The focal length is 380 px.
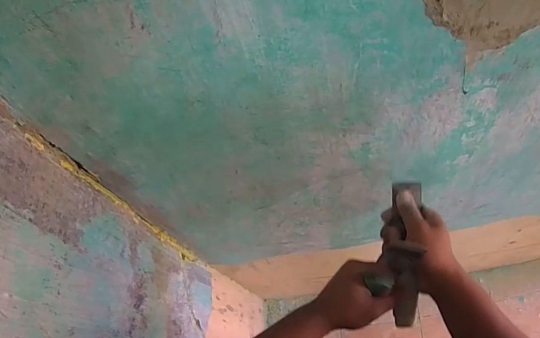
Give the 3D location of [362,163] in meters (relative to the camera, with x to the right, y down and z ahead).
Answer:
(0.119, -0.008, 0.474)

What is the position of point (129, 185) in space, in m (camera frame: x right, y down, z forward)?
(-0.194, 0.022, 0.490)

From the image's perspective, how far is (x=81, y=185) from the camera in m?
0.450

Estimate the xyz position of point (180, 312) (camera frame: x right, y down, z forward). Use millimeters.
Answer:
(-178, 277, 682)

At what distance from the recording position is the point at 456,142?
17.04 inches

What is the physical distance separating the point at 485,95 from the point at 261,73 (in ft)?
0.782

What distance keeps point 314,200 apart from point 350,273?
177mm

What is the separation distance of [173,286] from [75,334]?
29.7 centimetres

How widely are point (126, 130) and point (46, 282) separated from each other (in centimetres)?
19.9

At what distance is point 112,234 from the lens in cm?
50.5

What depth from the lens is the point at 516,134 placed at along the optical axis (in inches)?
16.49

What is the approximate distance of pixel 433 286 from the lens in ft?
1.248

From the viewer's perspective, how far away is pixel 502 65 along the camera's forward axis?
0.306m

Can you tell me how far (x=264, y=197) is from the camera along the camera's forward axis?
0.555 meters

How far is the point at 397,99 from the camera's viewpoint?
362 mm

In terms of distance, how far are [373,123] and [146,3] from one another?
266mm

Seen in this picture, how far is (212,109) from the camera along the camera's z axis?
368 mm

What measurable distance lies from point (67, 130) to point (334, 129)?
0.300 metres
